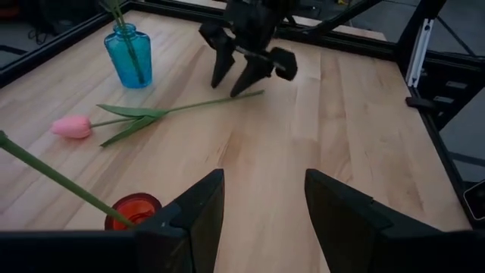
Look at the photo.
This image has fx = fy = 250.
Suppose the camera sits at the origin with axes x right, y down, z forward. Where, in mm, is the green leaf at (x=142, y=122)?
(-154, -24, 371)
Assuming camera axes x right, y down, z forward, what's the position vector of the blue vase with respect to the gripper fingertips, in mm?
(-194, -152, 287)
